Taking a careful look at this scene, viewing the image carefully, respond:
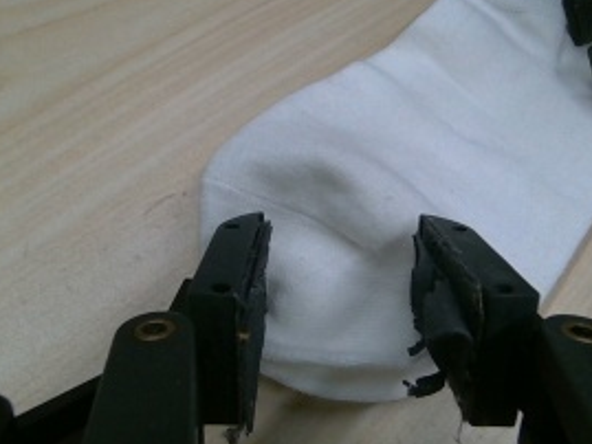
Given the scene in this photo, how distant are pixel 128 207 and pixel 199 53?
0.059 m

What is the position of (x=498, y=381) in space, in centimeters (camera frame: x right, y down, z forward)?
(3.1, 2.4, 7.1)

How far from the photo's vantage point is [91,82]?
139 mm

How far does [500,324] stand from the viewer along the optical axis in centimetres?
7.0

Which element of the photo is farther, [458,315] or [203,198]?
[203,198]

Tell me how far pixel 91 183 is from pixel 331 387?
0.079 meters

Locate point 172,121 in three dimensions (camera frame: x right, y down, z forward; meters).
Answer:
(-0.035, -0.028, 0.136)

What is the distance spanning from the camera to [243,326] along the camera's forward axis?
7.2 centimetres

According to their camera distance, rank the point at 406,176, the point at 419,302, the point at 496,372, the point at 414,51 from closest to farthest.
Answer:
the point at 496,372, the point at 419,302, the point at 406,176, the point at 414,51

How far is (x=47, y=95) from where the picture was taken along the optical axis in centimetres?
13.4

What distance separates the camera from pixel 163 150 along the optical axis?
5.17 inches

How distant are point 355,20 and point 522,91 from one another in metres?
0.062

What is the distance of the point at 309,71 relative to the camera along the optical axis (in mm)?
155

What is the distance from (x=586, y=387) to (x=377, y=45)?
137 mm

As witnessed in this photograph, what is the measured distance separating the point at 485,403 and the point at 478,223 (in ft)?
0.181

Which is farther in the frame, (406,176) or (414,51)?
(414,51)

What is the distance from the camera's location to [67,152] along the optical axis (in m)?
0.126

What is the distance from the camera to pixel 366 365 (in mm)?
90

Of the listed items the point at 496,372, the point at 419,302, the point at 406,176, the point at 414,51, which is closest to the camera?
the point at 496,372

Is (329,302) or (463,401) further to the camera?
(329,302)

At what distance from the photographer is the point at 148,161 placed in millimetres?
129

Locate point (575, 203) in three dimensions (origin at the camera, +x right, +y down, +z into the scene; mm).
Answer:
(78, -5, 132)

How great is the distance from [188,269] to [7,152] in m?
0.057
